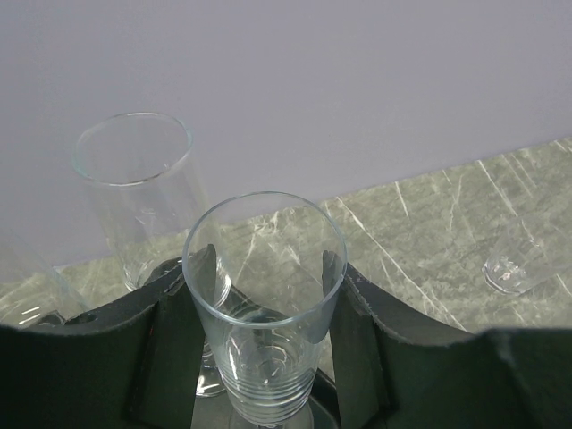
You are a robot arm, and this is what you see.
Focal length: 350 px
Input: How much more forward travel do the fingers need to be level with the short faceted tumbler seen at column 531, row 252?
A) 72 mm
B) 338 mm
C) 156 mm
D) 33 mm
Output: C
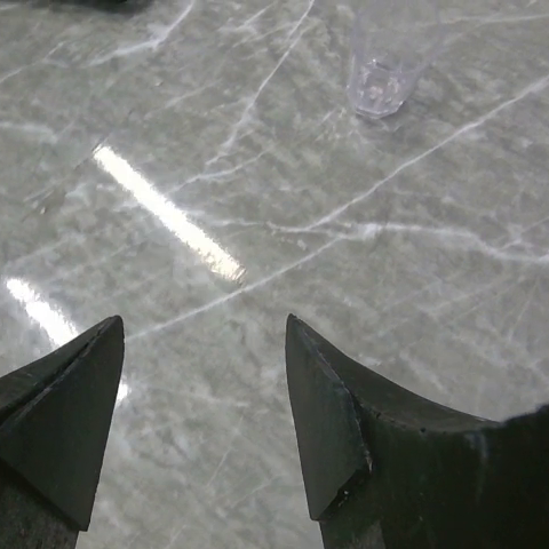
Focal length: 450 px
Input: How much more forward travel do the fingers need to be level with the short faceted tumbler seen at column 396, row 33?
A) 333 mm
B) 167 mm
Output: A
